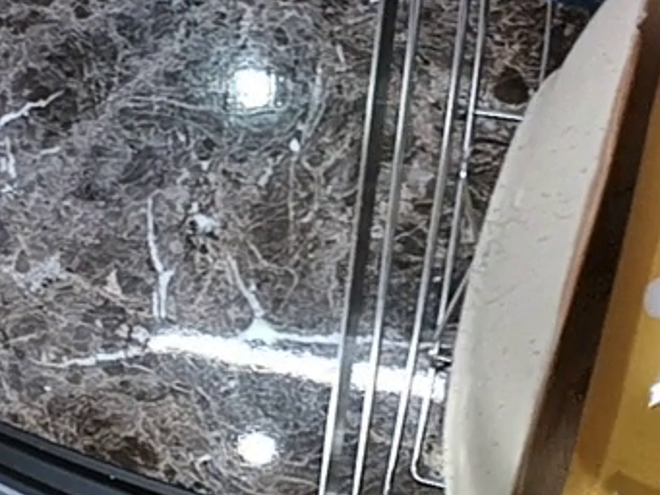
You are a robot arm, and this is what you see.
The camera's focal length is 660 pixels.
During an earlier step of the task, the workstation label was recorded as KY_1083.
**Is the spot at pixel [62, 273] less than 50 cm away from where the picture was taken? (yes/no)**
yes

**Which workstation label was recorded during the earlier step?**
KY_1083

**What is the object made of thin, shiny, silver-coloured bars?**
A metal wire rack

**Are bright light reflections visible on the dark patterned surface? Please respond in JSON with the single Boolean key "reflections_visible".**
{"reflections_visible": true}

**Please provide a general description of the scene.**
A glossy, dark brown and grey surface with white, marble-like veining fills much of the view and reflects bright lights. Silver wire bars run across it, beside a cream-coloured object with a curved edge. A yellow-orange object is partly visible at the right edge.

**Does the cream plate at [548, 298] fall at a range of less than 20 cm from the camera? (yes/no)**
yes

